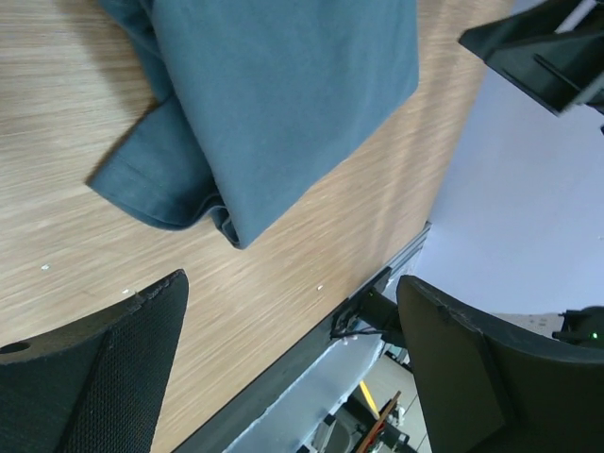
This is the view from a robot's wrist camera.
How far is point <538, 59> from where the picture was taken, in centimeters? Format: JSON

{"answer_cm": 29.2}

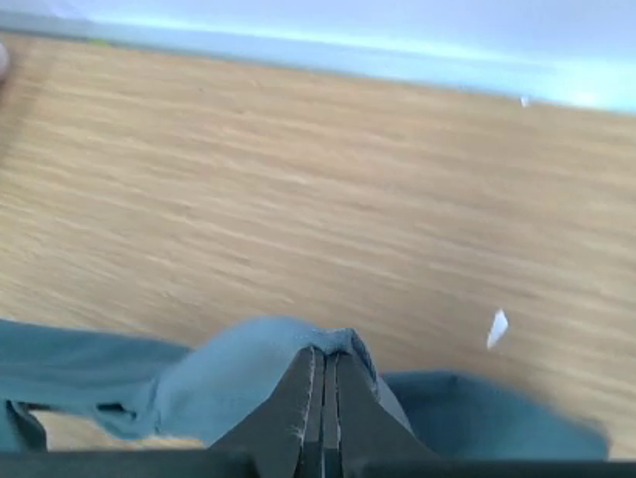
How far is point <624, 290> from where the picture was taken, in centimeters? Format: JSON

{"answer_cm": 42.0}

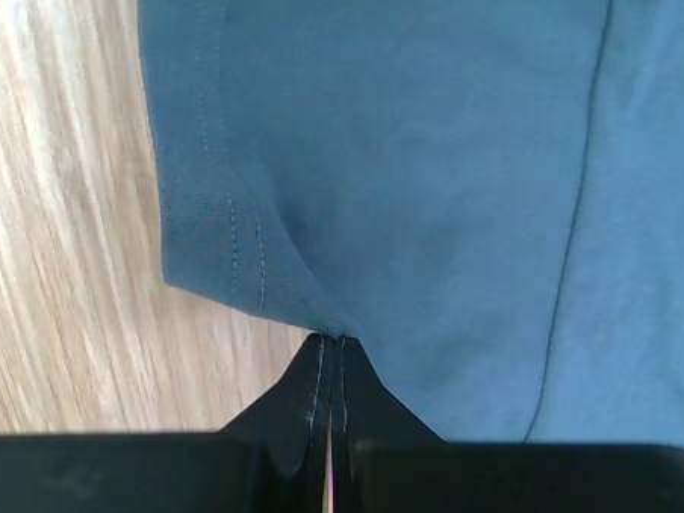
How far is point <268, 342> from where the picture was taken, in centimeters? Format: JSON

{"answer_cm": 19.4}

